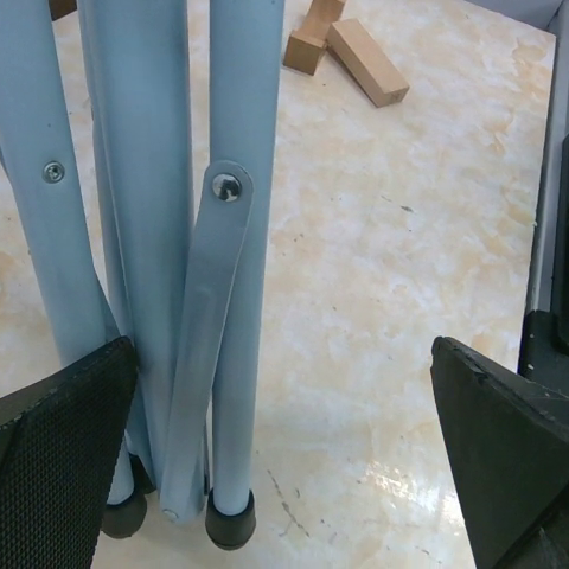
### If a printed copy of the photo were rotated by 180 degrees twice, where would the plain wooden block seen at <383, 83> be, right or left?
right

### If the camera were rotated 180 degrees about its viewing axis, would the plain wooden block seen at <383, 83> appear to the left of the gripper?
yes

